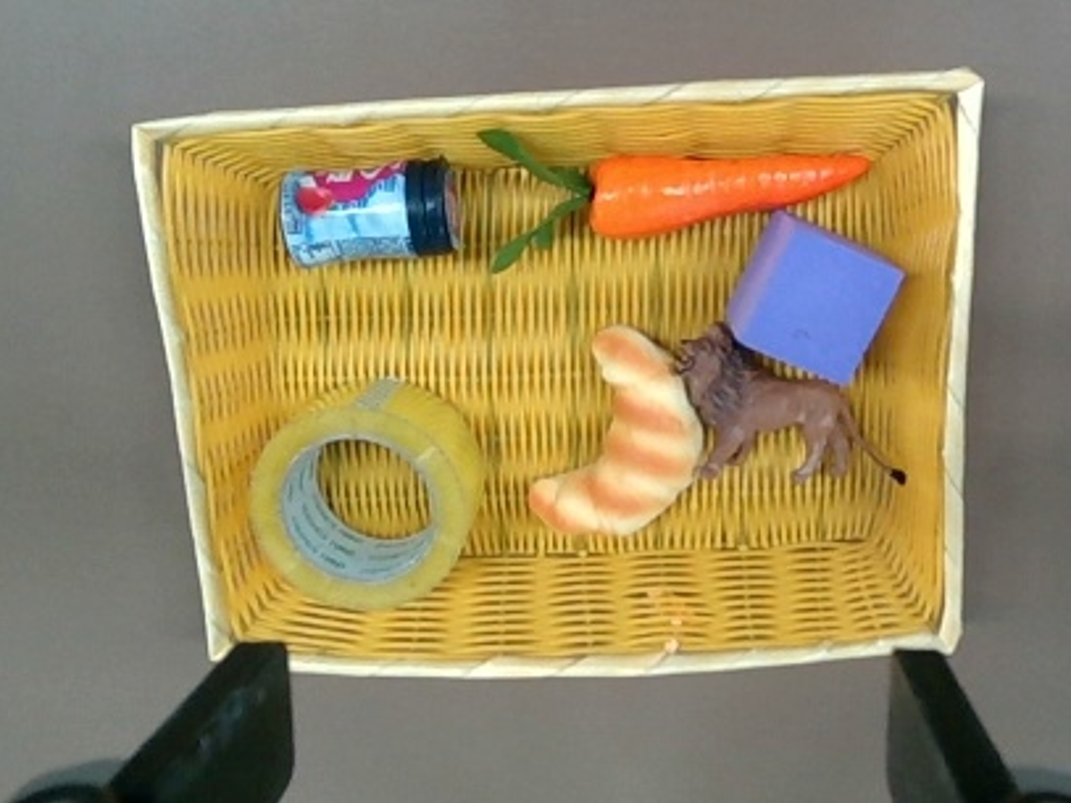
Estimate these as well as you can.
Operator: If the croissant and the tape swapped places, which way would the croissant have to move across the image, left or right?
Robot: left
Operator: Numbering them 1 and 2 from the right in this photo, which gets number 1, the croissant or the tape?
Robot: the croissant
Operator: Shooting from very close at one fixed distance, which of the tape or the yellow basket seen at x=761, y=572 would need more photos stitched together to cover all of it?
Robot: the yellow basket
